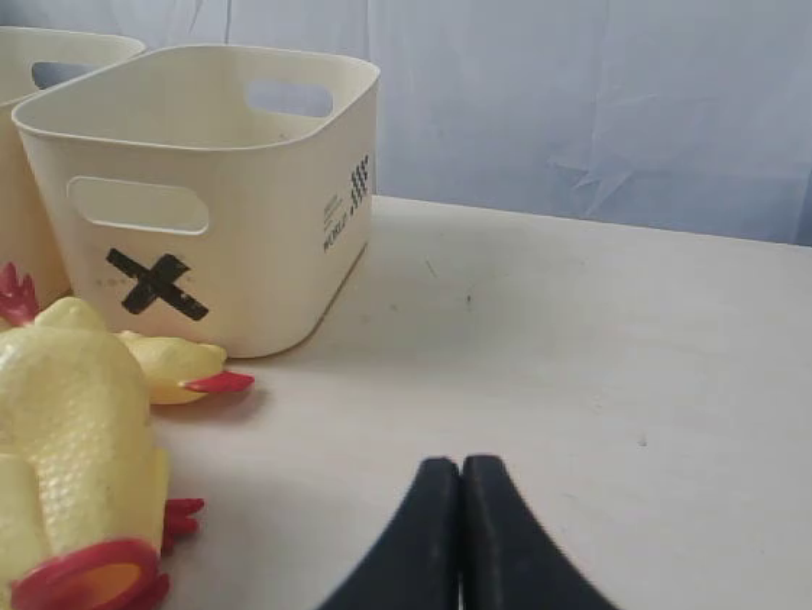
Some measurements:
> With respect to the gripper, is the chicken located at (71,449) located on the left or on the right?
left
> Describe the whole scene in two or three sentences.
Two cream-colored plastic bins with cut-out handles stand at the left of a pale tabletop, and the nearer one has a black X on it. Yellow rubber chicken toys with red parts lie in front of them, while the right side of the table is mostly empty. A whitish sheet hangs behind the table, and the dark tips of a gripper show at the bottom.
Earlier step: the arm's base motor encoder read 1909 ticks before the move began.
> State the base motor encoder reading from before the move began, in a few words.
1909 ticks
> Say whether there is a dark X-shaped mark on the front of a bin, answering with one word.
Yes
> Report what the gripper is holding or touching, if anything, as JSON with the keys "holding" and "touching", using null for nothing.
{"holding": null, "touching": null}
